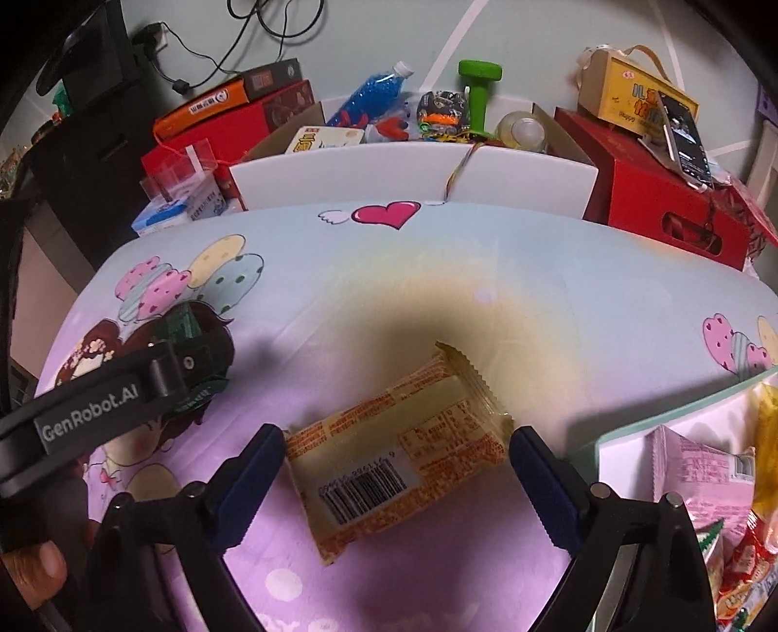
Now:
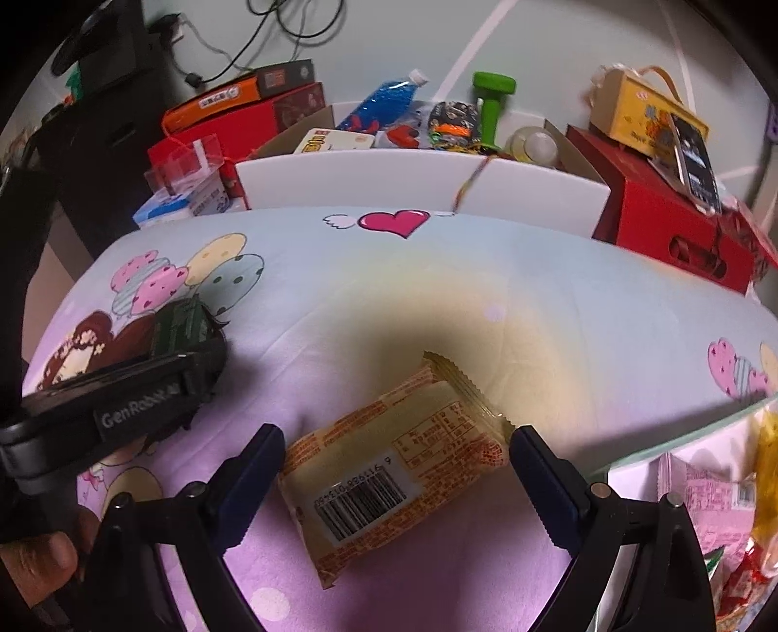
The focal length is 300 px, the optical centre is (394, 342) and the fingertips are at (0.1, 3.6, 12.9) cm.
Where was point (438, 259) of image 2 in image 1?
[430, 247]
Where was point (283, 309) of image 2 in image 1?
[284, 305]
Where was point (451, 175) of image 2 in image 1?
[440, 165]
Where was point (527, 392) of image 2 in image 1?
[519, 369]
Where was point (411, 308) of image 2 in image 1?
[405, 296]
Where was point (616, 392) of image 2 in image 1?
[609, 367]
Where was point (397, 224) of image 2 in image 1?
[389, 216]
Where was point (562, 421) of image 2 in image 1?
[555, 397]
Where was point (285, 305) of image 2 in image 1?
[285, 301]
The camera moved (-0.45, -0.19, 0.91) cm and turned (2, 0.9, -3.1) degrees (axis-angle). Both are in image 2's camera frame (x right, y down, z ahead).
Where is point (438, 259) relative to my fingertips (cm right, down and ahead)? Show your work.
Match in image 1: (430, 247)
Lens distortion: small
Corrected for the turn = (430, 247) rotated by (-2, -0.9, 3.1) degrees = (430, 260)
Parallax in x = 430 - 438 = -8 px, too small to triangulate
Depth by eye ≈ 20.2 cm
Right of the camera ≈ 3.1 cm
Down from the camera ≈ -5.8 cm
From the fingertips = (right, down, depth) - fingertips = (3.1, -5.8, 20.2) - (0.1, 3.6, 12.9) = (3.0, -9.4, 7.3) cm
Between the fingers? no
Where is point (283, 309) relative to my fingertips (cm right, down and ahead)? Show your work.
Match in image 1: (284, 305)
Lens distortion: small
Corrected for the turn = (284, 305) rotated by (-2, -0.9, 3.1) degrees = (281, 309)
Parallax in x = 281 - 283 = -2 px, too small to triangulate
Depth by eye ≈ 18.2 cm
Right of the camera ≈ -7.1 cm
Down from the camera ≈ -2.1 cm
From the fingertips = (right, down, depth) - fingertips = (-7.1, -2.1, 18.2) - (0.1, 3.6, 12.9) = (-7.2, -5.7, 5.3) cm
Between the fingers? no
